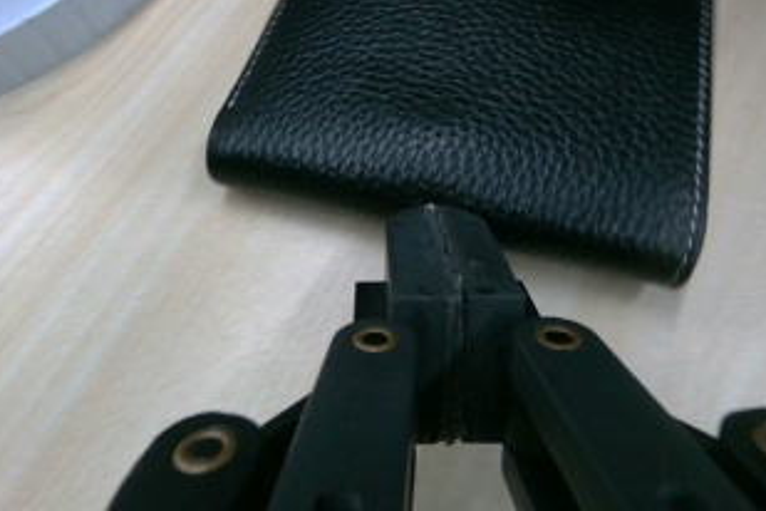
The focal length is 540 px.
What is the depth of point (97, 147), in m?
0.13
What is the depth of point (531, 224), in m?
0.10
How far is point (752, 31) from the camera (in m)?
0.13
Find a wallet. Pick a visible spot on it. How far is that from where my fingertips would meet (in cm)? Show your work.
Where the fingertips would meet: at (435, 249), depth ≈ 11.4 cm
Wallet: at (474, 78), depth ≈ 11.6 cm
Forward = object depth - fingertip depth = 11.6 - 11.4 = 0.2 cm
Right of the fingertips ≈ 0.9 cm
Down from the fingertips ≈ -3.7 cm
Distance = √(forward² + right² + down²) = √(0.2² + 0.9² + (-3.7)²) = 3.8 cm
